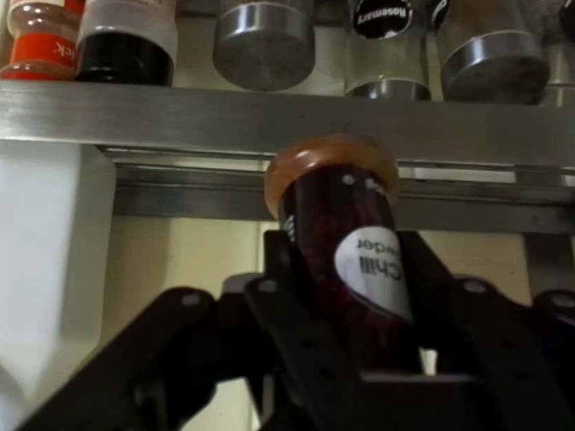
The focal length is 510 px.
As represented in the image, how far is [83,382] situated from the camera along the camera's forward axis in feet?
0.292

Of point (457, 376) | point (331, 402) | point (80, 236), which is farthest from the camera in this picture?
point (80, 236)

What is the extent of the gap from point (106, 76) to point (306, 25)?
0.086 metres

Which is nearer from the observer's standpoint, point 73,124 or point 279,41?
point 73,124

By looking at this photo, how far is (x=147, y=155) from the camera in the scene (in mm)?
230

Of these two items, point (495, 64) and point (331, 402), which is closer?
point (331, 402)

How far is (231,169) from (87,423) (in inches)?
7.02

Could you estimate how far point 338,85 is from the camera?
29.4cm

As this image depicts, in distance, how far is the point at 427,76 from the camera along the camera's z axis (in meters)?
0.262

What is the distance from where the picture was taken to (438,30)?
0.257m

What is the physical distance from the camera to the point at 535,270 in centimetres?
27.4

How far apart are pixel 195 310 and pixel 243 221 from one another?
14.9cm

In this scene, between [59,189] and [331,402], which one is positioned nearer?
[331,402]

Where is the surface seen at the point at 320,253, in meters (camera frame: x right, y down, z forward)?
(0.009, 0.011, 0.143)

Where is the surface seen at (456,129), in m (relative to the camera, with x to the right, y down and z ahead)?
(0.063, -0.032, 0.196)

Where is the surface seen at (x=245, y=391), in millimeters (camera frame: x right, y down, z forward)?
(-20, 82, 237)

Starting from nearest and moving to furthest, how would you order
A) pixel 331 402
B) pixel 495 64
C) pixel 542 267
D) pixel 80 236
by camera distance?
pixel 331 402
pixel 80 236
pixel 495 64
pixel 542 267

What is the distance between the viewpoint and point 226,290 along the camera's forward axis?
0.134 m

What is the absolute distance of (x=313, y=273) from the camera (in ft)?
0.463

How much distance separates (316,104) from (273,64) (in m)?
0.041

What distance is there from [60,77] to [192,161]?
71 mm

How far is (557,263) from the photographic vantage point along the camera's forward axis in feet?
0.908
